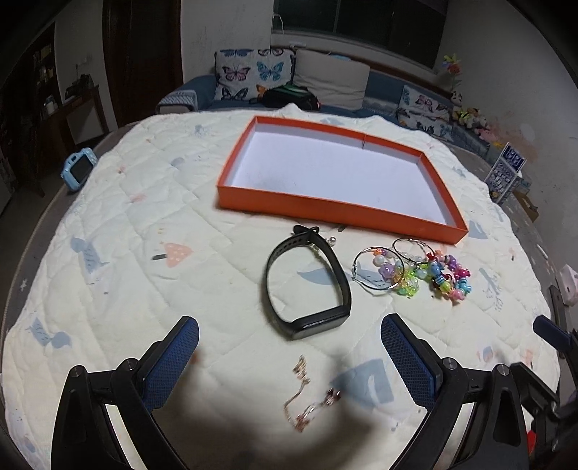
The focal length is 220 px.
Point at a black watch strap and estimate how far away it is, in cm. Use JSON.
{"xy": [324, 320], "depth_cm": 14.4}
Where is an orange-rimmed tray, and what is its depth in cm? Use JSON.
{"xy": [293, 169], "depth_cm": 27.3}
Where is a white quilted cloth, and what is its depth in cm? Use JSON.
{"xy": [101, 300], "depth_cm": 14.7}
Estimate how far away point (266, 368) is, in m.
0.140
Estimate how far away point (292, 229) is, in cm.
21.6
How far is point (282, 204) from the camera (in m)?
0.211
